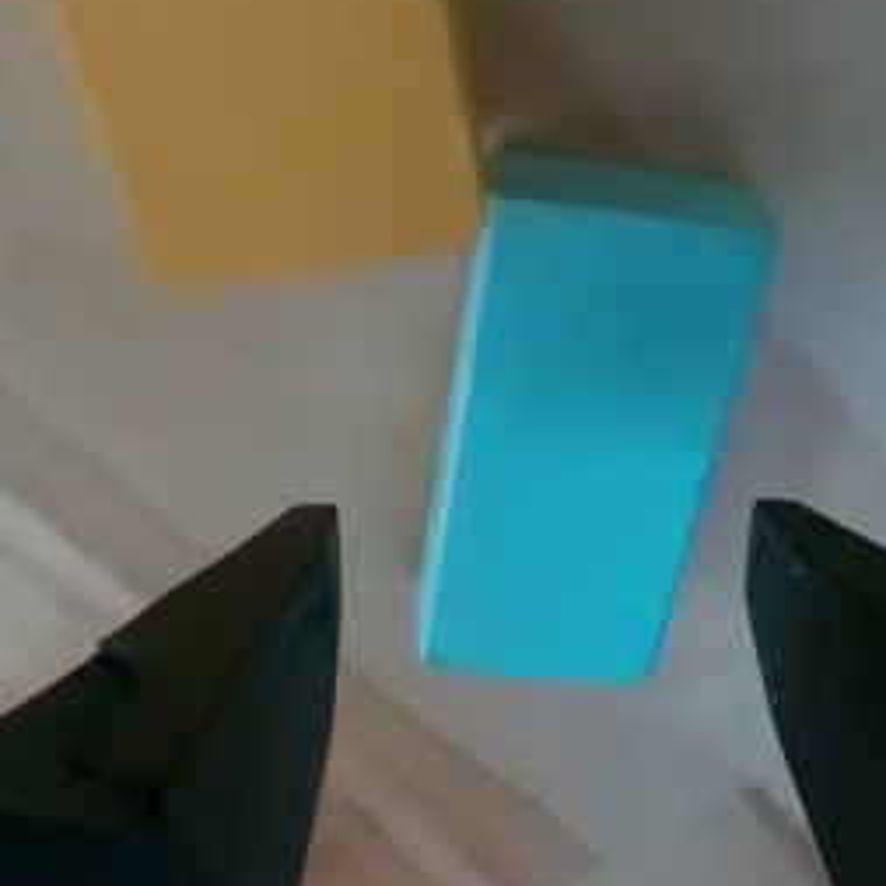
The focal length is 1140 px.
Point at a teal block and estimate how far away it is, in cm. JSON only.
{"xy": [590, 428], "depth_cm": 12.1}
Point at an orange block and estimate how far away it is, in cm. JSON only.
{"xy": [278, 57], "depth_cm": 8.9}
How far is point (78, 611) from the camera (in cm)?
15.6
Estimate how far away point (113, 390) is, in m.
0.140
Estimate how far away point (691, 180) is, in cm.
12.3
